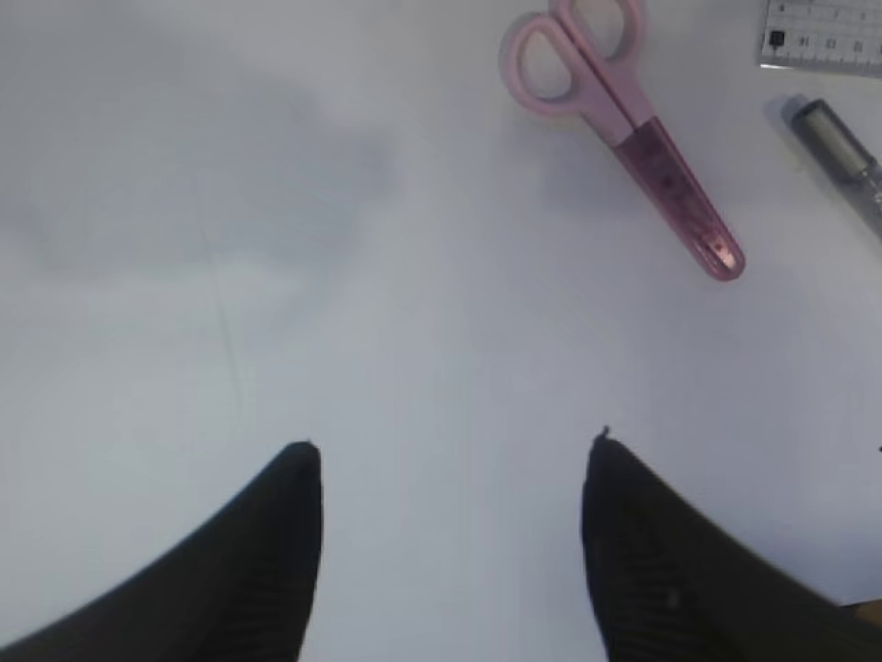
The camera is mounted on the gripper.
### What left/right and up/down correction puts the pink scissors seen at (x=627, y=124) dead ahead of the jaws?
A. 0.064 meters to the right, then 0.047 meters down B. 0.064 meters to the left, then 0.047 meters down C. 0.064 meters to the right, then 0.047 meters up D. 0.064 meters to the left, then 0.047 meters up
C

### fingertips to the pink scissors seen at (x=627, y=124), forward component along the gripper's pointing direction only?
A. 0.151 meters B. 0.314 meters
A

